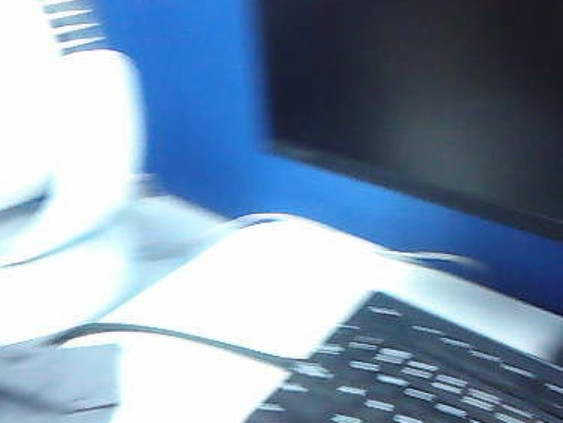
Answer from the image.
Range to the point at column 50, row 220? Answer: Around 21.2 in
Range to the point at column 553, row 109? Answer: Around 12.0 in
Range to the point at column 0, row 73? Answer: Around 18.0 in
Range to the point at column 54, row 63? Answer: Around 19.1 in
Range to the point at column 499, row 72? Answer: Around 12.3 in
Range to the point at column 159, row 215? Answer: Around 29.7 in
